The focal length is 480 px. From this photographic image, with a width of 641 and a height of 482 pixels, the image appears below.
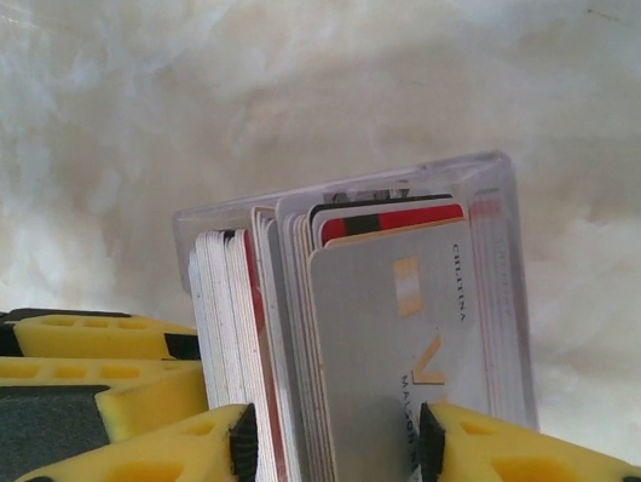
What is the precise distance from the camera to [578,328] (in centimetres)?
13.6

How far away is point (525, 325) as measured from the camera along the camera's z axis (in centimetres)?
14.3

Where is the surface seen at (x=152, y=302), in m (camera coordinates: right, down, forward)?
(-0.076, 0.028, 0.218)

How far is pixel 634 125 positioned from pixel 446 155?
0.051 metres

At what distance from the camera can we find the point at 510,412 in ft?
0.447

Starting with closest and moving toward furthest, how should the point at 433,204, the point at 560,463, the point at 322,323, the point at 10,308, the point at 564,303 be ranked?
the point at 560,463
the point at 322,323
the point at 433,204
the point at 564,303
the point at 10,308

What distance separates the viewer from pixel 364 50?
0.159 meters

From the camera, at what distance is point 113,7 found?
212 millimetres

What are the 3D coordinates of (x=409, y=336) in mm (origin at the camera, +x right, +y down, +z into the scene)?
(19, 20, 101)

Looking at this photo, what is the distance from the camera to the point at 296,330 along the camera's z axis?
0.308 feet

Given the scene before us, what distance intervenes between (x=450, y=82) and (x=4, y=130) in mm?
238

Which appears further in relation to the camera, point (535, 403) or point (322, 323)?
point (535, 403)

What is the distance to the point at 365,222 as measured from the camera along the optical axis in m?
0.097

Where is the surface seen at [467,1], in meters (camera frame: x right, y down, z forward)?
(0.044, -0.072, 0.142)

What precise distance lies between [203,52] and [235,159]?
0.147ft

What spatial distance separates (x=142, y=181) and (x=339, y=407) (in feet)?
0.526

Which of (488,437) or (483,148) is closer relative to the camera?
(488,437)

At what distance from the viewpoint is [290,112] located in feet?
0.573

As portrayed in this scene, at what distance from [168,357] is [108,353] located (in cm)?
2.0

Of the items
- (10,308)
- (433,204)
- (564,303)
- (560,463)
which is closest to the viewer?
(560,463)

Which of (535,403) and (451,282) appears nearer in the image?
(451,282)

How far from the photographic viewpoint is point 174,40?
0.197m

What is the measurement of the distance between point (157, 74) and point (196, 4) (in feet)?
0.109
